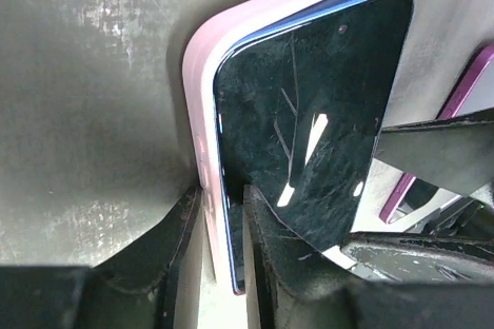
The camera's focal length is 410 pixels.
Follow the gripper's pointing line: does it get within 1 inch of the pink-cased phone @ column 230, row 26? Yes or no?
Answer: no
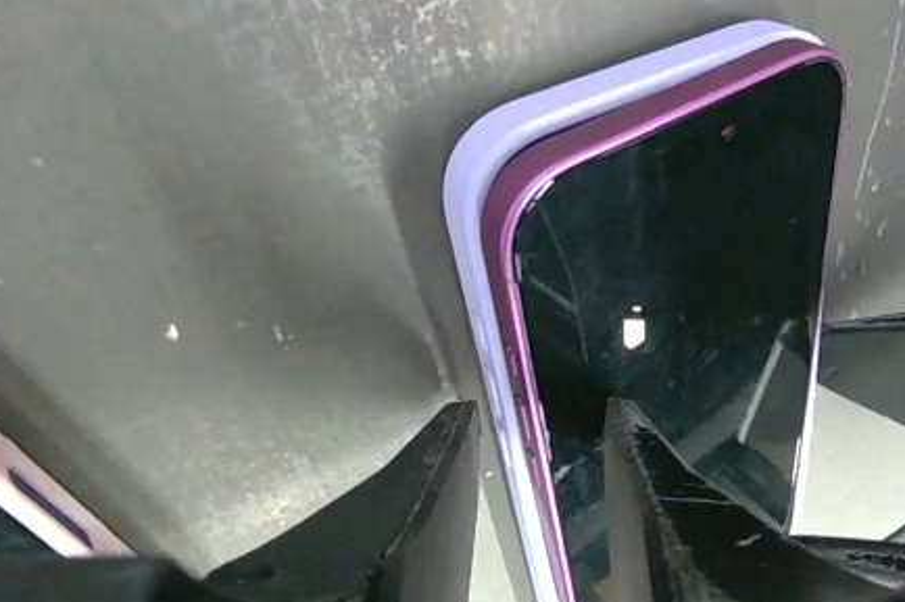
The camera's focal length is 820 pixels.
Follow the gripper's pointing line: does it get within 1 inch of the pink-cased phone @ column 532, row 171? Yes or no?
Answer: no
